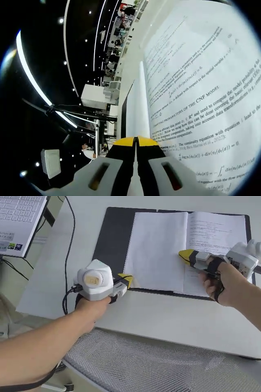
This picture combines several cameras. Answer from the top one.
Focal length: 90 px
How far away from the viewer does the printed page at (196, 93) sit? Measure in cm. 5.5 centimetres
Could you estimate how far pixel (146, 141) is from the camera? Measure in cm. 9.4 centimetres
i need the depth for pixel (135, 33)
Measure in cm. 56.6 centimetres
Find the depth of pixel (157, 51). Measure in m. 0.128 metres
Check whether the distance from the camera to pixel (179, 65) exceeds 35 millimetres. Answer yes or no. yes
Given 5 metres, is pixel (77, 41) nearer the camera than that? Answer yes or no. yes
